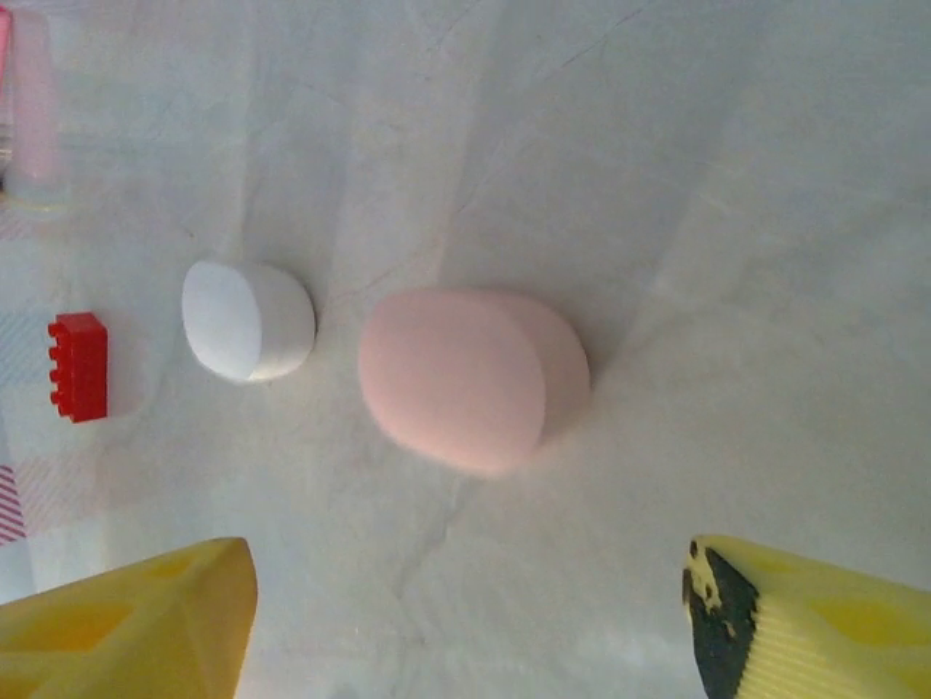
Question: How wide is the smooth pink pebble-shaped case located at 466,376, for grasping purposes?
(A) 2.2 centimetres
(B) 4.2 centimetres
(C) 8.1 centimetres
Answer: B

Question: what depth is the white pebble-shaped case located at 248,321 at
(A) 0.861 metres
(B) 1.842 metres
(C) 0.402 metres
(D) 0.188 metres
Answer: D

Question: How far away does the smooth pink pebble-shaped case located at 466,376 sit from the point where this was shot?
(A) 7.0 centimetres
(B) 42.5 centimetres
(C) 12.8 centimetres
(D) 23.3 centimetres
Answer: C

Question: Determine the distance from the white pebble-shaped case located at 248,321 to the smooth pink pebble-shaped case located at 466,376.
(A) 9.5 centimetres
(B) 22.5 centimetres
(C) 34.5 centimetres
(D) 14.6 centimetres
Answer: A

